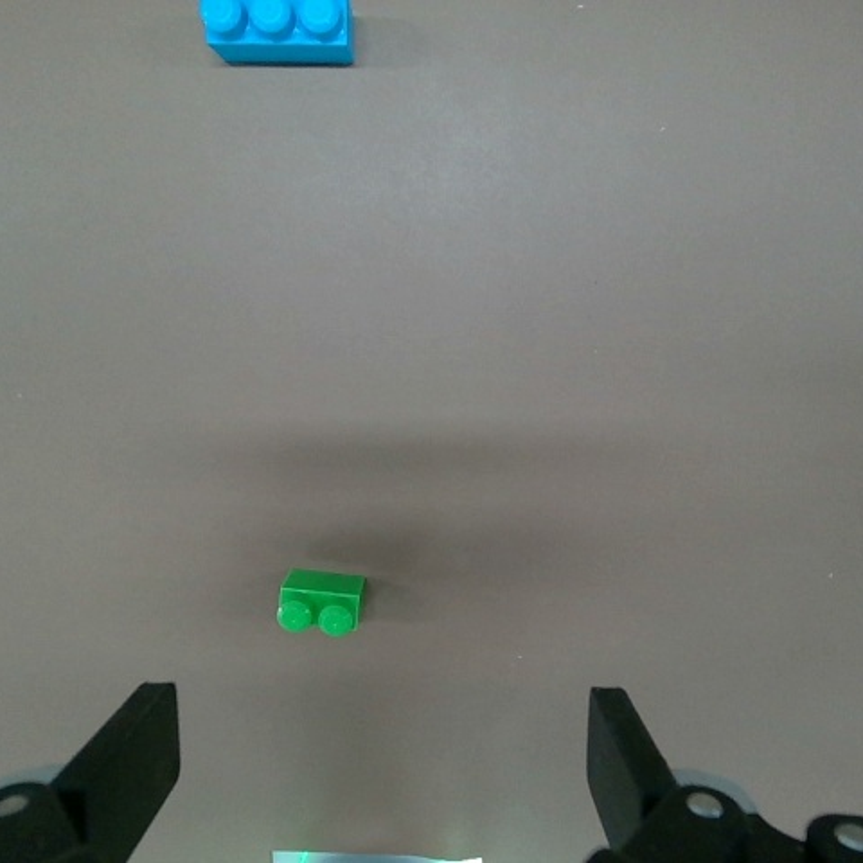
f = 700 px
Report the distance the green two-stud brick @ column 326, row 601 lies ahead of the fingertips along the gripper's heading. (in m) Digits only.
0.370
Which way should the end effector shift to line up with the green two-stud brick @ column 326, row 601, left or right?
left
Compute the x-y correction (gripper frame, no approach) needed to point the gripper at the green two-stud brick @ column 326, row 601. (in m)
0.071 left, 0.097 down
